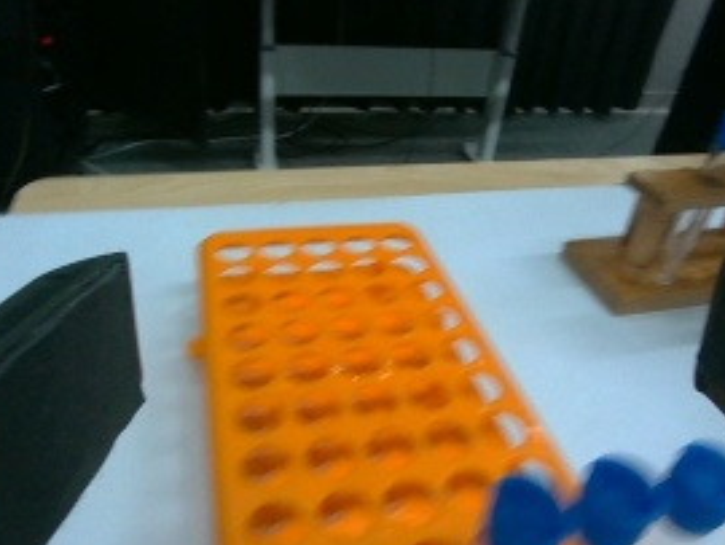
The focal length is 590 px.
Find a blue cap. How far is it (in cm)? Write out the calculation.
Position in the image: (527, 530)
Opposite edges: (490, 524), (562, 524)
Size in pixels = 562 − 490 = 72 px
Physical size ≈ 1.4 cm
Distance = focal length × physical size ÷ size in pixels = 590 × 1.4 ÷ 72 = 11.5 cm
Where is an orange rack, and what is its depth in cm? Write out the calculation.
Position in the image: (371, 417)
Opposite edges: (211, 411), (519, 393)
Size in pixels = √((519 − 211)² + (411 − 393)²) = 309 px
Physical size ≈ 12.3 cm
Distance = focal length × physical size ÷ size in pixels = 590 × 12.3 ÷ 309 = 23.5 cm
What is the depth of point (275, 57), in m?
1.706
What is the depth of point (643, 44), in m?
2.504
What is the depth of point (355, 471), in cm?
20.1
